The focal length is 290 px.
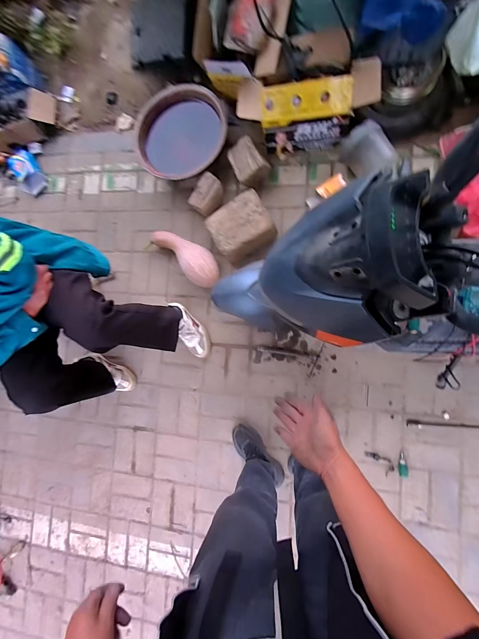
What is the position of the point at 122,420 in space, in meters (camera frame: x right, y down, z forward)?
(-0.515, 0.444, 1.288)

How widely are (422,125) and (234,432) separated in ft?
4.51

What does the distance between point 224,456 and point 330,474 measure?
2.848 feet

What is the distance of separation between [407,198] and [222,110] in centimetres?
112.3

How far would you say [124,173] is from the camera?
1367mm

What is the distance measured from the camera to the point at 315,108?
1029 mm

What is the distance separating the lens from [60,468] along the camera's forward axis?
1.29 meters

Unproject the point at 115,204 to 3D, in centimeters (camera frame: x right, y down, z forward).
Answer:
(-57.0, -53.1, 134.8)

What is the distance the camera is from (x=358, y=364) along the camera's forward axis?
3.727 feet

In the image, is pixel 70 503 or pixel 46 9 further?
pixel 46 9

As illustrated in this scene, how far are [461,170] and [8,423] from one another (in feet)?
6.04

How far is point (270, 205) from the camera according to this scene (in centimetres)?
128.3

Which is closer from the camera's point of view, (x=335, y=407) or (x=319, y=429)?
(x=319, y=429)

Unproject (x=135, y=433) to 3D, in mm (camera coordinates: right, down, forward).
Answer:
(-454, 500, 1279)

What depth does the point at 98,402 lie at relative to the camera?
131.8cm

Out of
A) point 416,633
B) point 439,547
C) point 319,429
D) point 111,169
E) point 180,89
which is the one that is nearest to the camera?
point 416,633

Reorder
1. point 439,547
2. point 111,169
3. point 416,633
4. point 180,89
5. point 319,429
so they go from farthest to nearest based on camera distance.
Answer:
1. point 111,169
2. point 180,89
3. point 439,547
4. point 319,429
5. point 416,633

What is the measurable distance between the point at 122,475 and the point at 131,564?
359 millimetres

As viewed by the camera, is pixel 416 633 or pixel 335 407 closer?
pixel 416 633

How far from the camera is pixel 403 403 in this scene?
1.10m

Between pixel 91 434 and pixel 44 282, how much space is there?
76.6cm

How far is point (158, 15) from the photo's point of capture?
3.960ft

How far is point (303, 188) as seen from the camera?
122.4cm
